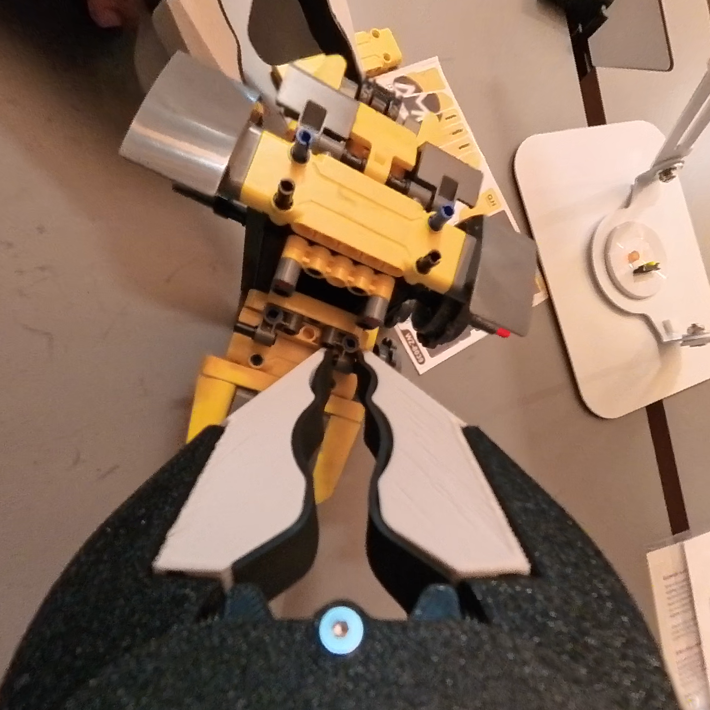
**Question:** Distance of the spot at pixel (74,668) relative to the model at (352,227)? Answer in m. Round it. Digits only.
**Answer:** 0.12

**Question:** How far back from the lens is the spot at pixel (699,506)? Answer in m. Round it. Digits only.
**Answer:** 0.31

**Question:** What's the camera's distance to the model at (352,227)? Answer in m. Round it. Digits only.
**Answer:** 0.12

**Question:** The spot at pixel (699,506) is how far from the spot at pixel (261,352)? Answer in m. Round it. Digits only.
**Answer:** 0.38

**Question:** From this vantage point, how far off is the spot at pixel (74,668)? Answer in m. Round it. Digits only.
**Answer:** 0.05

**Question:** Say the depth of the spot at pixel (562,355). Answer in m. Round it. Digits only.
**Answer:** 0.29

**Question:** From the camera's point of view, is the spot at pixel (33,477) or the spot at pixel (337,387) farther away?
**Answer:** spot at pixel (33,477)

**Question:** If I'm looking through this camera, how far away is the spot at pixel (181,197)? Answer in m. Round it. Digits only.
**Answer:** 0.23

